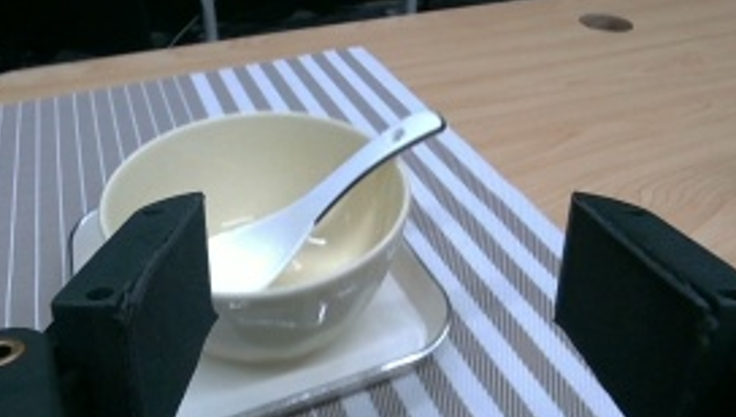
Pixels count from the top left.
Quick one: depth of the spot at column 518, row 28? 0.56 m
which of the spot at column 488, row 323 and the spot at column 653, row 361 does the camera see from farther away the spot at column 488, row 323
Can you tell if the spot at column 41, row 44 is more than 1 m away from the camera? yes
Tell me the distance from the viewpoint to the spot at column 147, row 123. 0.41 m
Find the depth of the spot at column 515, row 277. 0.29 m
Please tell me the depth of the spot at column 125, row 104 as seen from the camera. 0.43 m
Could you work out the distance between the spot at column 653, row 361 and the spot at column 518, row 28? 0.53 m
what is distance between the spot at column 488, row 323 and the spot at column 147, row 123 0.27 m
